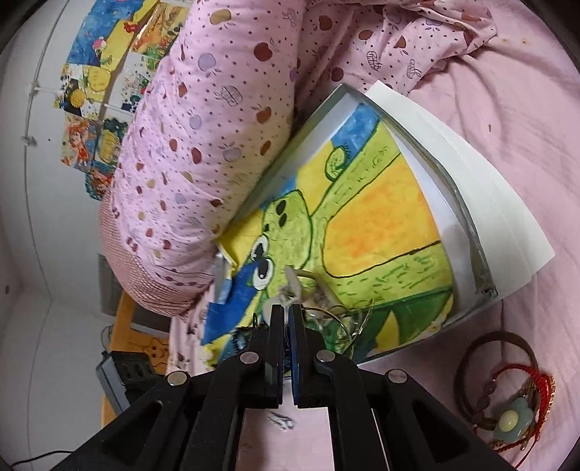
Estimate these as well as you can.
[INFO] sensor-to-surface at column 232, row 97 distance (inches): 7.3
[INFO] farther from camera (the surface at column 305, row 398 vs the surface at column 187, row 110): surface at column 187, row 110
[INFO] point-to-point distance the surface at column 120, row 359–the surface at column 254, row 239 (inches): 10.1
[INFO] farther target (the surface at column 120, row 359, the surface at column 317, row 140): surface at column 317, row 140
